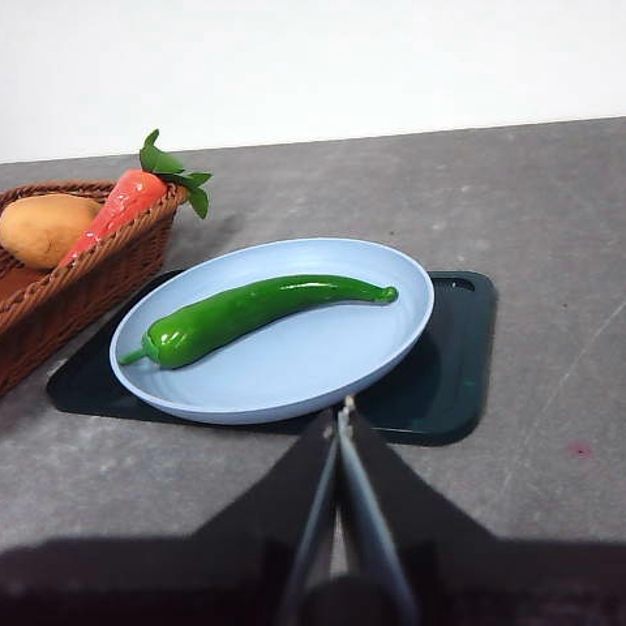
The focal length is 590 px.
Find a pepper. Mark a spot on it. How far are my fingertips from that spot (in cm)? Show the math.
Where the fingertips would meet: pixel (343, 452), depth ≈ 12.3 cm
Pepper: pixel (211, 322), depth ≈ 36.5 cm
Forward = object depth - fingertip depth = 36.5 - 12.3 = 24.2 cm
Right of the fingertips ≈ -8.0 cm
Down from the fingertips ≈ -2.2 cm
Straight-line distance = √(forward² + right² + down²) = √(24.2² + (-8.0)² + (-2.2)²) = 25.6 cm
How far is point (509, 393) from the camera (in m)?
0.313
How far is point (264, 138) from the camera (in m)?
0.767
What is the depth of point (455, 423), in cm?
29.1
